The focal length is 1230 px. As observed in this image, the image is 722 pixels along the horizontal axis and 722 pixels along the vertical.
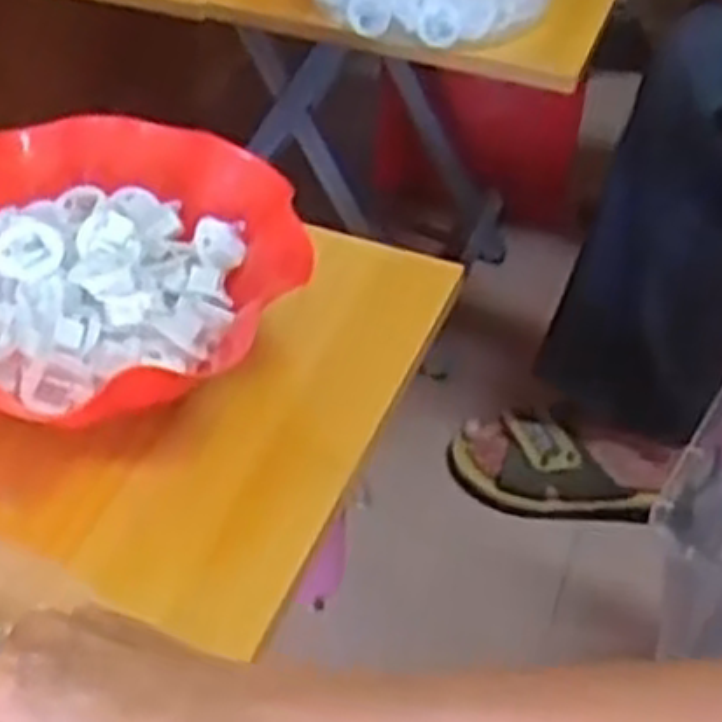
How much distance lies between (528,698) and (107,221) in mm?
342

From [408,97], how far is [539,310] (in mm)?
290

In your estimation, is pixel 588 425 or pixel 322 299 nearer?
pixel 322 299

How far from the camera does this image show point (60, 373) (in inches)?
22.79

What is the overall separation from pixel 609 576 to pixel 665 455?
0.131m

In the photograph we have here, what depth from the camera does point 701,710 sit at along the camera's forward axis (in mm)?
391

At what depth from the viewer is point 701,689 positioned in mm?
397

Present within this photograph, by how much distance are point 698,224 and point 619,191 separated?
0.221 feet

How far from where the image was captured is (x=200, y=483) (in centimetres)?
61.1

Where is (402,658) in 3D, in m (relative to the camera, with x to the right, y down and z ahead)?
(0.037, 0.262, 1.116)

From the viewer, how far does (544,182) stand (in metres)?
1.531

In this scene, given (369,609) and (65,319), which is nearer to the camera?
(65,319)

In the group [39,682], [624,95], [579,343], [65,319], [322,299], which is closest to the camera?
[39,682]

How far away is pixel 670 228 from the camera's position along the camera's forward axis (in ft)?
3.230

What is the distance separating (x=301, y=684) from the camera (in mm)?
396

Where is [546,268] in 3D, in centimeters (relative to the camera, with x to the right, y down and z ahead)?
(22.6, -11.5, 150.0)

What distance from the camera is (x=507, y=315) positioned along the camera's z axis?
1.413 meters

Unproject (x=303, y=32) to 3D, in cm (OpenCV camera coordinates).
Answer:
(-4.5, -25.6, 94.1)

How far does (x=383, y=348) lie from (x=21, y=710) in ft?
1.100

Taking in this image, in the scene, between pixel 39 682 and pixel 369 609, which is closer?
pixel 39 682

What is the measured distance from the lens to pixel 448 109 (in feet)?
4.656

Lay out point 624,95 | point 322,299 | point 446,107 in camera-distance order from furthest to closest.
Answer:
point 624,95 → point 446,107 → point 322,299

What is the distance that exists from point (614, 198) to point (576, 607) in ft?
1.253
